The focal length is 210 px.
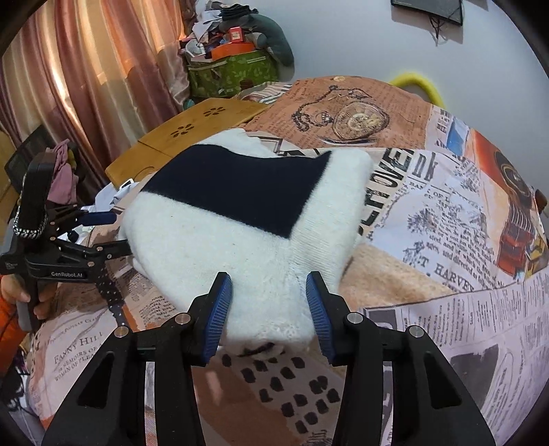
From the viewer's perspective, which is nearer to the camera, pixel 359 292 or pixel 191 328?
pixel 191 328

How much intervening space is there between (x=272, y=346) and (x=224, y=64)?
1.46 meters

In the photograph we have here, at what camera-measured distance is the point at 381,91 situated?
409mm

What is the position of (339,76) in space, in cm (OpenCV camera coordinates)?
(20.3, -43.3, 46.8)

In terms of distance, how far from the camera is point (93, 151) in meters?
1.04

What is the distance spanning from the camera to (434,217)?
5.99 inches

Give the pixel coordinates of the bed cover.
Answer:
(446,240)

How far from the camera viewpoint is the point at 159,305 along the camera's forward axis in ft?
0.50

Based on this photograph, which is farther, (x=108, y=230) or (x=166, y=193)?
(x=108, y=230)

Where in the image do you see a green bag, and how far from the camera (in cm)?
(233, 75), 108.0 cm

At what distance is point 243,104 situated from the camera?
61.4 centimetres

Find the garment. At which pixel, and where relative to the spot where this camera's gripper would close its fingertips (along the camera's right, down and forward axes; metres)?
[223,240], offset (-0.031, -0.028, 0.010)

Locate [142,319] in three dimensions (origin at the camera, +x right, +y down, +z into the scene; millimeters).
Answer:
(-102, 74, 139)

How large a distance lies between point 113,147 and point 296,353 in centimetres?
160.2

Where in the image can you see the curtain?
[86,86]

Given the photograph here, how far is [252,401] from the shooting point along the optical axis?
0.09 m

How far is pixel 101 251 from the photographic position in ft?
0.50

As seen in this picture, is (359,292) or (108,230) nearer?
(359,292)

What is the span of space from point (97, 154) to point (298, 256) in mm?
1645

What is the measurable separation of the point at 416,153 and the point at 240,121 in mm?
449

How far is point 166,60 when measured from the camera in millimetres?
1105
